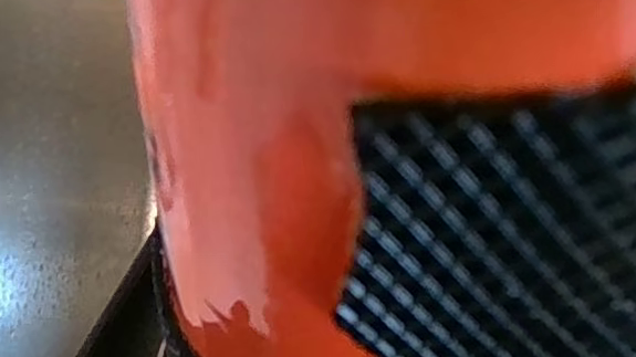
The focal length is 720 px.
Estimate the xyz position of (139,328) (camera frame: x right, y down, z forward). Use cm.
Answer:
(-2.4, 2.0, 9.4)

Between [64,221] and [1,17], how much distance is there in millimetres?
146

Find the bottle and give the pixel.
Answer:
(280,49)

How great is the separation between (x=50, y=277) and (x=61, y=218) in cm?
4.4

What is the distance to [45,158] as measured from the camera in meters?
0.495

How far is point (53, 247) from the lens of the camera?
20.05 inches

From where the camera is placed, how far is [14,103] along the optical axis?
0.470 meters

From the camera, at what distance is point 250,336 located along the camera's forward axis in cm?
6.3

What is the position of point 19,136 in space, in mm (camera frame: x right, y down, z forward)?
(-198, -28, 475)

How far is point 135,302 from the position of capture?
3.82 inches

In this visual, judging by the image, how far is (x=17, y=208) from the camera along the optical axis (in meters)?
0.482

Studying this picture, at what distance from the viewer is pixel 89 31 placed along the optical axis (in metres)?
0.510

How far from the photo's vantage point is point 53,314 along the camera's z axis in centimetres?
51.6
